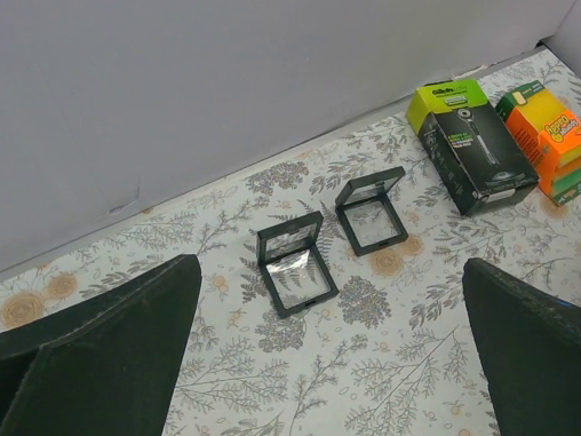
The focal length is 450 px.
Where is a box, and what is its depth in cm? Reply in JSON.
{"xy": [482, 165], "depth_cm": 48.9}
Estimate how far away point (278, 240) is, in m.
0.417
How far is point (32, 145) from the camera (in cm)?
33.4
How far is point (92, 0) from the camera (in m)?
0.280
